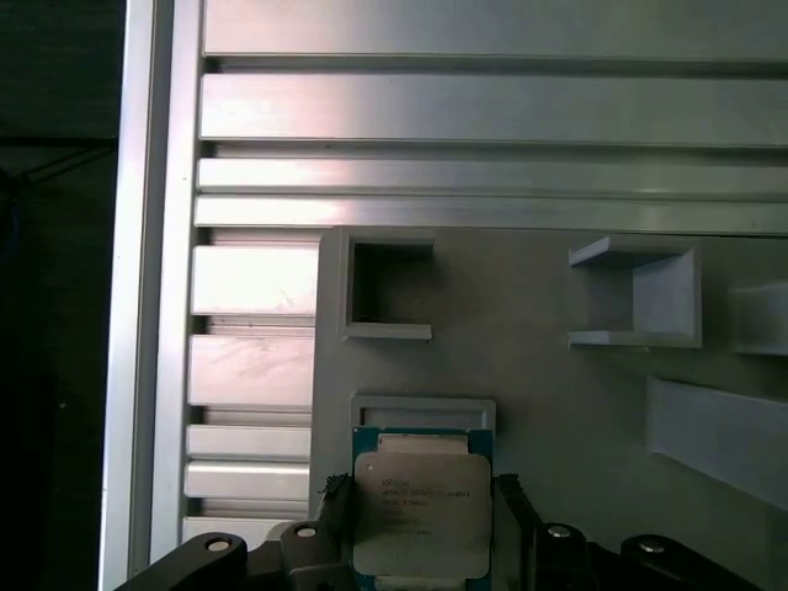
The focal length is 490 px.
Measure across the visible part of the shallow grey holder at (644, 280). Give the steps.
Actual size ≈ 3.8 cm
Edge pixels: (635, 237), (635, 345)
Size in the image = 345 − 237 = 108 px
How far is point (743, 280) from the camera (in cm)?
20.9
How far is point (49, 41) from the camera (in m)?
1.112
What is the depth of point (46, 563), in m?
1.029
